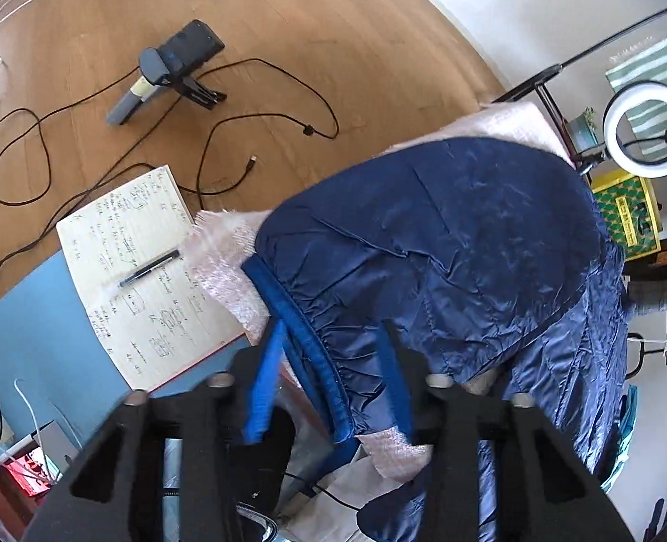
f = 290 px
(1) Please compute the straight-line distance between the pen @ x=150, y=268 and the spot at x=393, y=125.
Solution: about 57.6 centimetres
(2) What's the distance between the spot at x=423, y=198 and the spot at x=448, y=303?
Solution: about 6.4 centimetres
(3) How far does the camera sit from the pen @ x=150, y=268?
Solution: about 32.3 centimetres
